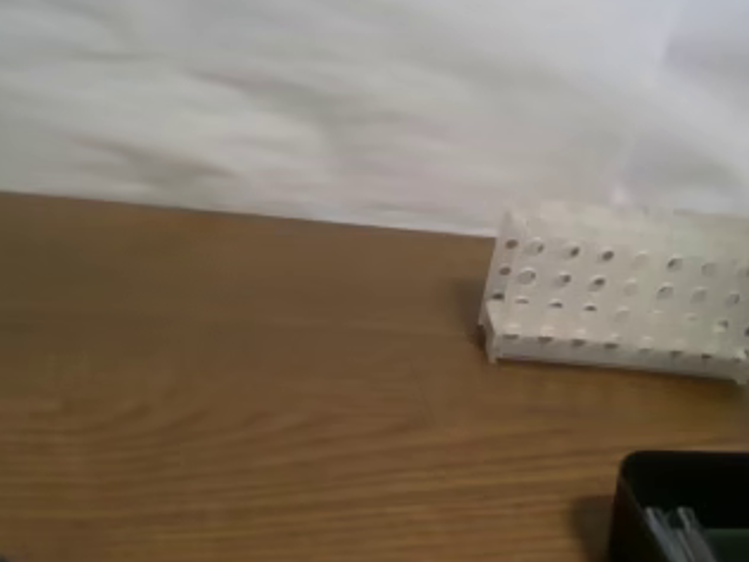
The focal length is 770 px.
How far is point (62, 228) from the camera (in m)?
0.568
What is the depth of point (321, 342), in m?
0.485
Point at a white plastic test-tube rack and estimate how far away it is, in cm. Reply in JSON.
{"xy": [648, 290], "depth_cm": 49.0}
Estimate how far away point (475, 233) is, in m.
0.669
